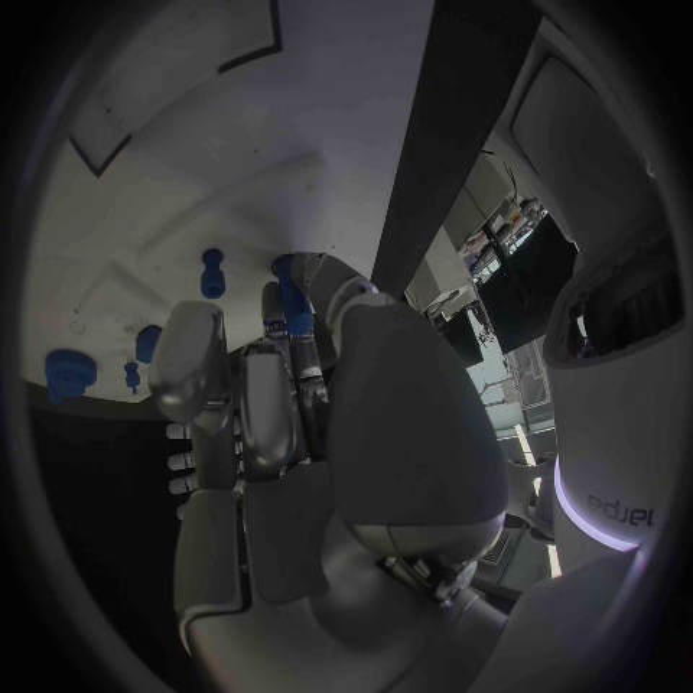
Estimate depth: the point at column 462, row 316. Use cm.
I'd estimate 139.3 cm.
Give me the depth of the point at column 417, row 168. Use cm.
It's about 10.9 cm away.
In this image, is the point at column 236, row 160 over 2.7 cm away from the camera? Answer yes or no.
Yes.
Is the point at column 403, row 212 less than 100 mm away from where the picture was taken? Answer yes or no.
No.
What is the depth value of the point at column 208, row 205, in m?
It's roughly 0.071 m from the lens.
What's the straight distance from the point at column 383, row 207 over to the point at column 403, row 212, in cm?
I'd say 2.8 cm.
